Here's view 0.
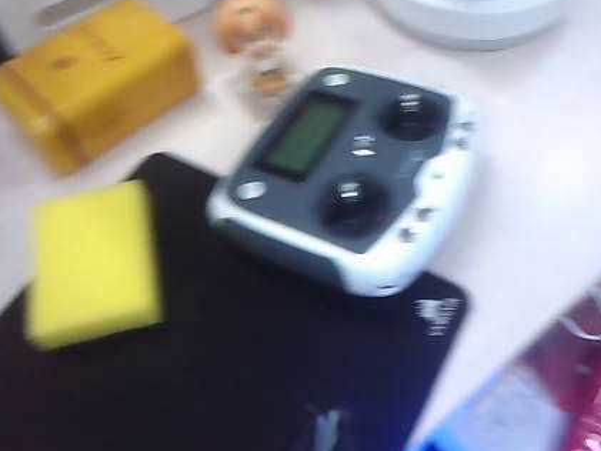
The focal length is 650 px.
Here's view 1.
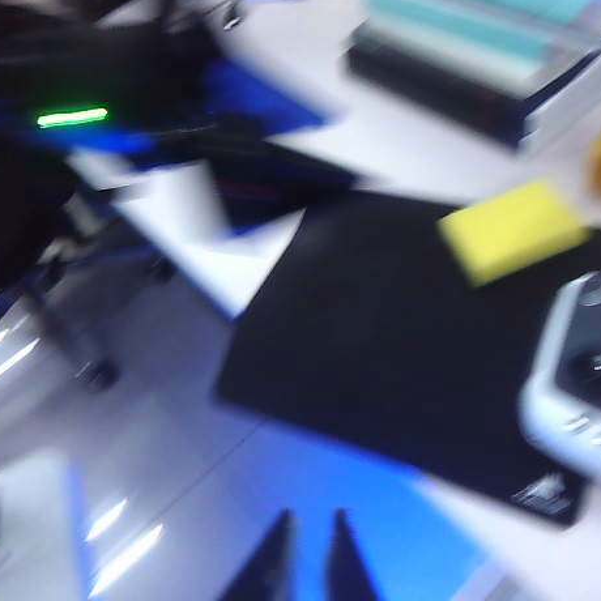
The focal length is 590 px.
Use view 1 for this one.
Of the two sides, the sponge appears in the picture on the right.
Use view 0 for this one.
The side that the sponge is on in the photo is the left.
